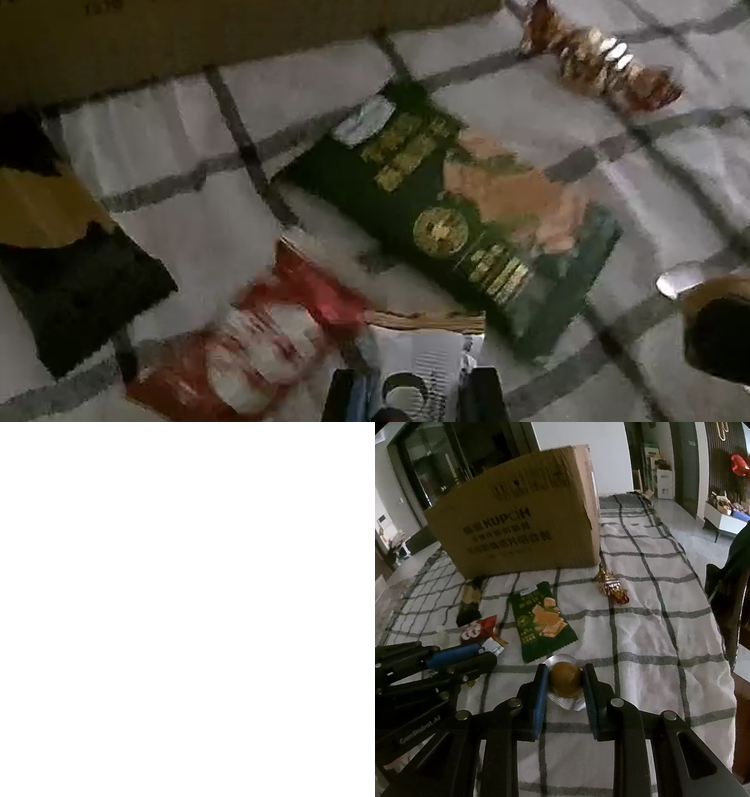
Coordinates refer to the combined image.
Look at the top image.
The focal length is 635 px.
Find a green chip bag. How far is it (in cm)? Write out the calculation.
Pixel: (473, 208)
Edges: (346, 118), (586, 297)
Size in pixels = sqrt((586 - 346)^2 + (297 - 118)^2) = 299 px
Physical size: about 8.3 cm
Depth = focal length * physical size / size in pixels = 635 * 8.3 / 299 = 17.6 cm
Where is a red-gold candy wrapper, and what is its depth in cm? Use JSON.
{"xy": [602, 59], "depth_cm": 20.5}
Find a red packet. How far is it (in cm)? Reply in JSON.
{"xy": [246, 353], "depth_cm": 13.0}
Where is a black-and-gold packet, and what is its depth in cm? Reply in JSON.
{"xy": [61, 239], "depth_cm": 14.9}
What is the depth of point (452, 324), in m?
0.13
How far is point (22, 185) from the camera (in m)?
0.16
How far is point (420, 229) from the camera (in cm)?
16.2
